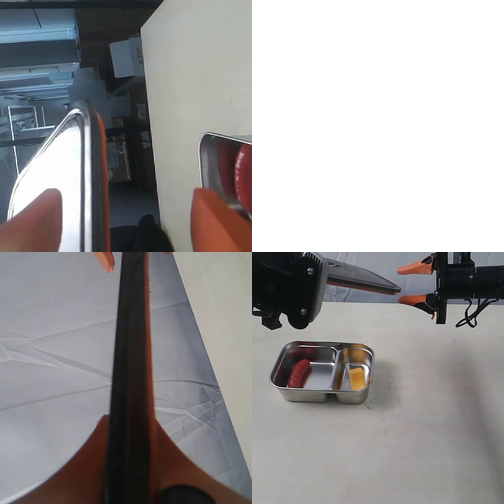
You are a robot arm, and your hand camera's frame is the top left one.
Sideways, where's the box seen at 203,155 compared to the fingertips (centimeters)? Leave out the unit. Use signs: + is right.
+11
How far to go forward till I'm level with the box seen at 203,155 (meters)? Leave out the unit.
0.27
